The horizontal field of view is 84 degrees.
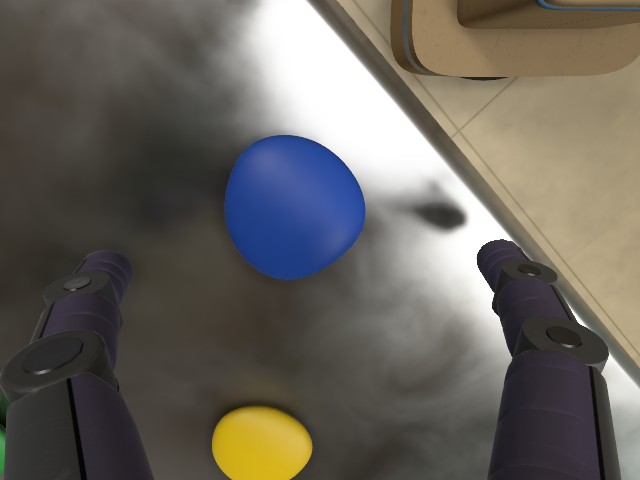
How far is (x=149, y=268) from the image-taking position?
0.510 feet

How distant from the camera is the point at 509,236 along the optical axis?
0.522 ft

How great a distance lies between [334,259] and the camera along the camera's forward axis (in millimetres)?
143

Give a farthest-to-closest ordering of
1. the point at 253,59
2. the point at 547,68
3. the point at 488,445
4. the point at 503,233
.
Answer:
the point at 547,68 → the point at 488,445 → the point at 503,233 → the point at 253,59

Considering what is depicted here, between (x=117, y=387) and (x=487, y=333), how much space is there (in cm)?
16.5

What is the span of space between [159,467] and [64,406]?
18.5 cm

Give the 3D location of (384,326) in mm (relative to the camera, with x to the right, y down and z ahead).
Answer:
(32, 43, 176)

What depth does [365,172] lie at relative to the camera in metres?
0.143

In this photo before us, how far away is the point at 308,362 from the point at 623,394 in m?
0.186

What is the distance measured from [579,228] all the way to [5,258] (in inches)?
53.82

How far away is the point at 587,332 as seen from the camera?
8.6cm

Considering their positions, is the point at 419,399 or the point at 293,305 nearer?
the point at 293,305

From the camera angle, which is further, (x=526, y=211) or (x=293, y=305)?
(x=526, y=211)

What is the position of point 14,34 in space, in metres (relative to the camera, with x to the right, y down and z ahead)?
(-0.100, -0.067, 0.117)

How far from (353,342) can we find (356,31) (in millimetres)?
136

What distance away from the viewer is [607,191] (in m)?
1.081

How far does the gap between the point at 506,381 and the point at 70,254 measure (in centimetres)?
16.5

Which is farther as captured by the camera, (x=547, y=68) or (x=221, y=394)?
(x=547, y=68)

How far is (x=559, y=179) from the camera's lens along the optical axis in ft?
3.462

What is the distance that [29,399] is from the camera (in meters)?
0.068

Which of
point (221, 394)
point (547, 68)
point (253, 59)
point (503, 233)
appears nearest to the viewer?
point (253, 59)

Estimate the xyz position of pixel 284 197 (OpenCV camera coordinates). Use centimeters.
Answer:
(-1.3, -1.5, 13.0)

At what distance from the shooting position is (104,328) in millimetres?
93
